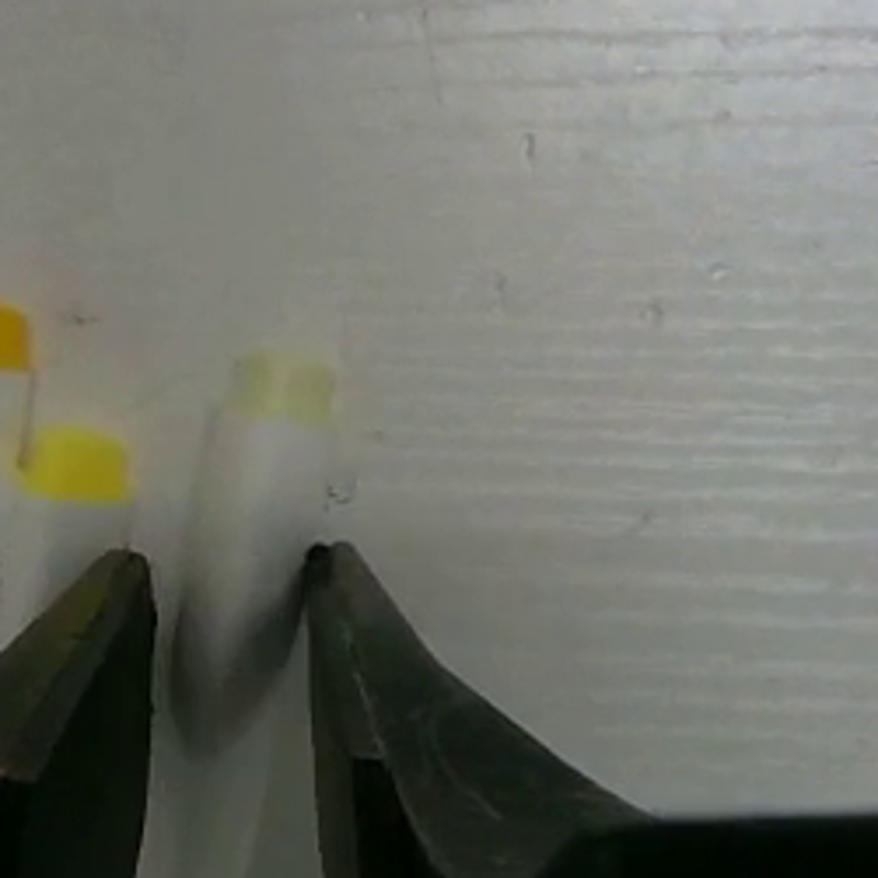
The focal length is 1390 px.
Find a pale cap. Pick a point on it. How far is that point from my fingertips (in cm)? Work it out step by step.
Where the fingertips would meet: at (231, 577), depth ≈ 14.9 cm
Pale cap: at (285, 386), depth ≈ 14.9 cm
Ahead = object depth − fingertip depth = 14.9 − 14.9 = 0.0 cm
Right of the fingertips ≈ 0.6 cm
Down from the fingertips ≈ -2.0 cm
Total distance = √(ahead² + right² + down²) = √(0.0² + 0.6² + (-2.0)²) = 2.1 cm
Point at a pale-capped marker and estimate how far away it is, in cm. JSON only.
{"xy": [232, 582], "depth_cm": 14.8}
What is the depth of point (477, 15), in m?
0.145
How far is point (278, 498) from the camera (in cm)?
14.8
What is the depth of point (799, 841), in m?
0.034
